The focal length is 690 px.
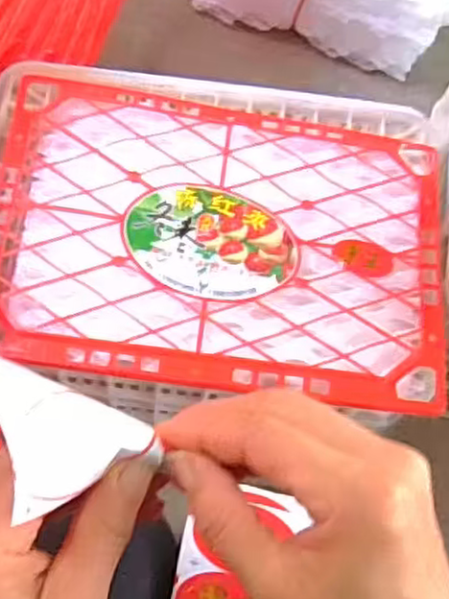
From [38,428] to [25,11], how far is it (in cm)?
69.4

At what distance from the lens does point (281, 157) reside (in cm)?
68.9

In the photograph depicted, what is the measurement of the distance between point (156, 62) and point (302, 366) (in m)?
0.727

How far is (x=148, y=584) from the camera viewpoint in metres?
0.368

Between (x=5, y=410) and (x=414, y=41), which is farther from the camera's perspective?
(x=414, y=41)

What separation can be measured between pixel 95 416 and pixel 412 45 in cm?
98.3

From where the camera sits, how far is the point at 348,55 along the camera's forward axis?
113.6 centimetres

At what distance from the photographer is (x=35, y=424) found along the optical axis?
210mm

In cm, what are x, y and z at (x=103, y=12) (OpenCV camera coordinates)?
(-16.3, -37.4, 93.6)

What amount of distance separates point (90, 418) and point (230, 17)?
1027 mm

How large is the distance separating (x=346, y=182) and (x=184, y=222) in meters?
0.165

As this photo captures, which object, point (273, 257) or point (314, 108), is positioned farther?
point (314, 108)

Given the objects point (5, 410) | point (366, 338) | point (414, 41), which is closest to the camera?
point (5, 410)

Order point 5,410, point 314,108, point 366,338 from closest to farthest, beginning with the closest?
point 5,410 < point 366,338 < point 314,108

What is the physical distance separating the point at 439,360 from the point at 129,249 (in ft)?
0.949

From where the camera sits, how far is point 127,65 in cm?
114.2

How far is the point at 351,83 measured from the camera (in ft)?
3.801

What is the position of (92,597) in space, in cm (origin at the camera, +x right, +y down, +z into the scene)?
(-4.5, 10.2, 22.7)

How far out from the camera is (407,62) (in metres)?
1.109

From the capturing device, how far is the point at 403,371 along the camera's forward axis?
0.610 m

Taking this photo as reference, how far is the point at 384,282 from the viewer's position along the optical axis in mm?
636

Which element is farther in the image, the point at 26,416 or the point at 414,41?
the point at 414,41

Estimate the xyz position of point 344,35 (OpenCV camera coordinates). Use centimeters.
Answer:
(17.6, -39.1, 108.9)
